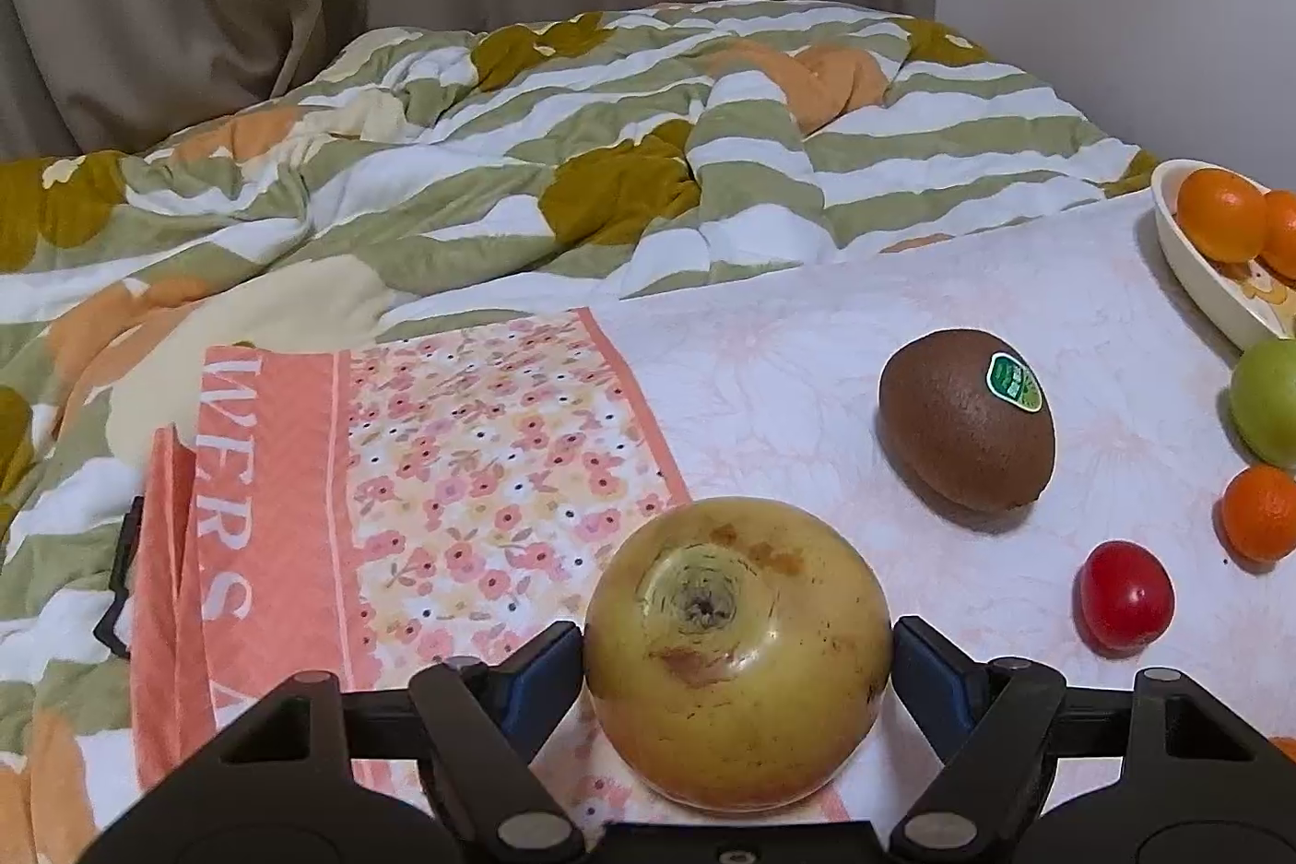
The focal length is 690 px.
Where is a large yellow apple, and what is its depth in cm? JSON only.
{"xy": [735, 626], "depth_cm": 12.5}
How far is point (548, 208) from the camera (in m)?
0.580
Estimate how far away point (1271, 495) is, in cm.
19.0
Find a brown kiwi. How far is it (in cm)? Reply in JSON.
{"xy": [965, 410], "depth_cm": 19.1}
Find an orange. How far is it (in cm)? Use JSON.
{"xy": [1221, 210], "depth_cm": 28.3}
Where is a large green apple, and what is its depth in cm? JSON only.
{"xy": [1288, 402], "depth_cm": 20.6}
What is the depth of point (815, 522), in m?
0.143
